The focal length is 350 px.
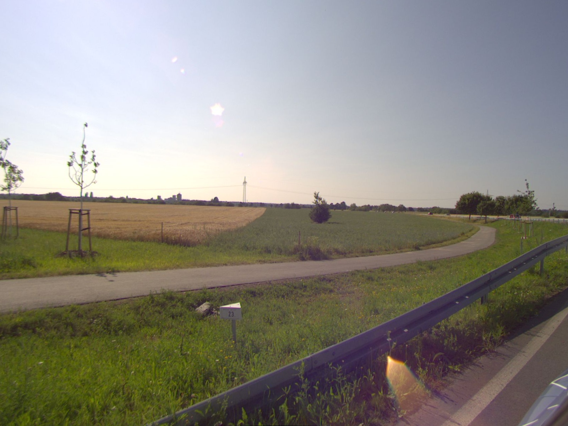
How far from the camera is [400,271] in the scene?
13.7 metres

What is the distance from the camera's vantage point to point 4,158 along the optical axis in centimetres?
1969

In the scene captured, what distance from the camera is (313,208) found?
252 feet

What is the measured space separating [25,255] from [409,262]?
15.3m

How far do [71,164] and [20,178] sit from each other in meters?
10.3

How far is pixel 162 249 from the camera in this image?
17.0 meters

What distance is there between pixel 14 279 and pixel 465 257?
21.0 metres

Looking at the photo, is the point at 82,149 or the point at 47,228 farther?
the point at 47,228

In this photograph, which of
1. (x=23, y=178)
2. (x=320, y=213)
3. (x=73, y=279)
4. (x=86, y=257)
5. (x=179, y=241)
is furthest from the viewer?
(x=320, y=213)

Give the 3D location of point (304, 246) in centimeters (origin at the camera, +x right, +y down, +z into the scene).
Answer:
(97, 157, 1695)

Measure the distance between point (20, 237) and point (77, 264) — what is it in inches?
472

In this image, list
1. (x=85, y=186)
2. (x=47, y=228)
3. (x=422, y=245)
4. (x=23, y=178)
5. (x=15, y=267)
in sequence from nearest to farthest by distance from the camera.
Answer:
(x=15, y=267) < (x=85, y=186) < (x=23, y=178) < (x=47, y=228) < (x=422, y=245)

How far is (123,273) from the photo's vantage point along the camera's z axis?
9956 millimetres

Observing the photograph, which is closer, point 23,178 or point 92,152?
point 92,152

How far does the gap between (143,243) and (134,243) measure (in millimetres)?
487

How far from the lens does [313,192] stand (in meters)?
76.3

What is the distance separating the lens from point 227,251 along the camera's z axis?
56.1ft

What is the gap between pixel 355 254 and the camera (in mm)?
19370

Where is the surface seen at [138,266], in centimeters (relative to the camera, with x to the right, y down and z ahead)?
(-459, 161, 1107)

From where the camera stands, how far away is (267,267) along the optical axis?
41.5 ft

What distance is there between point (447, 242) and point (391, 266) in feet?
74.7

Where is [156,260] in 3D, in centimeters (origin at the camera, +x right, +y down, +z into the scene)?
(-473, 170, 1302)

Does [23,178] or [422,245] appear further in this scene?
[422,245]
